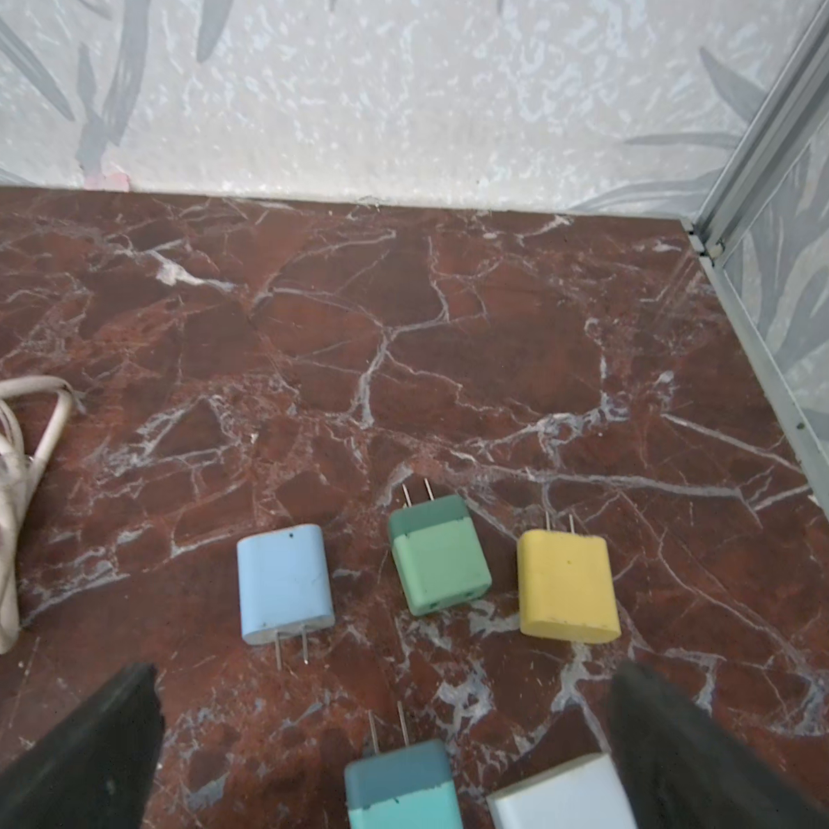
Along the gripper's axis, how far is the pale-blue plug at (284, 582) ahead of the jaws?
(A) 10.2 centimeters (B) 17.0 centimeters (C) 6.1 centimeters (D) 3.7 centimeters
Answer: (A)
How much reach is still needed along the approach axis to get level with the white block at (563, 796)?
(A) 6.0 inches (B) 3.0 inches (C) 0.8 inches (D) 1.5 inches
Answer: (D)
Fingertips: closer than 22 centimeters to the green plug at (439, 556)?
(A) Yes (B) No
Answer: (A)
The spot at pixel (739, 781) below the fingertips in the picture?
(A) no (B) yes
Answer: (B)
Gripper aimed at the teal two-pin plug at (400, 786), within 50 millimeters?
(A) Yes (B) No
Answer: (B)
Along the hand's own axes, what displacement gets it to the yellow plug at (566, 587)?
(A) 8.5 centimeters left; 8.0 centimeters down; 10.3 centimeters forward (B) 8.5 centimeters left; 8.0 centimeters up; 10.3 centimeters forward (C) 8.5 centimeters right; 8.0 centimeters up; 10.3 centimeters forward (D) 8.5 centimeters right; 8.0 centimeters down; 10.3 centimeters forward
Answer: (D)
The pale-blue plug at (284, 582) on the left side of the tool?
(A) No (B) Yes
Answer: (B)
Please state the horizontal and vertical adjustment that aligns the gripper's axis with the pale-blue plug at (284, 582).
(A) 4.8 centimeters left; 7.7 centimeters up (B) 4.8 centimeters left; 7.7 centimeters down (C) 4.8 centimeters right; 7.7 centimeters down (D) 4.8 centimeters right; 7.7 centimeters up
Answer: (B)
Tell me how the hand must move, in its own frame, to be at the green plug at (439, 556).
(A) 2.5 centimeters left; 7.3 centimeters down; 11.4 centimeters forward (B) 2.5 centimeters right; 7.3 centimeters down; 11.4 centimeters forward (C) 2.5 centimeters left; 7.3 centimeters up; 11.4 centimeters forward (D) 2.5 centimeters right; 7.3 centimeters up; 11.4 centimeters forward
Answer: (B)
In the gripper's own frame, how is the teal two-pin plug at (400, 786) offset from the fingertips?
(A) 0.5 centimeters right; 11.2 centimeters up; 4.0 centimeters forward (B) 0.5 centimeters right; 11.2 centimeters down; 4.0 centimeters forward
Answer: (B)
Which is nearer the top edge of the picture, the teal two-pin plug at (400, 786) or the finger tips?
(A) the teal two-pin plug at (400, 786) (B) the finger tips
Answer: (B)
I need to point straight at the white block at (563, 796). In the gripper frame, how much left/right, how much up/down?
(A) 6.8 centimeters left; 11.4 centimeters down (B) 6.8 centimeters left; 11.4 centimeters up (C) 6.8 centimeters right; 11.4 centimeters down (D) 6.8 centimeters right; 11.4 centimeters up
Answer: (C)
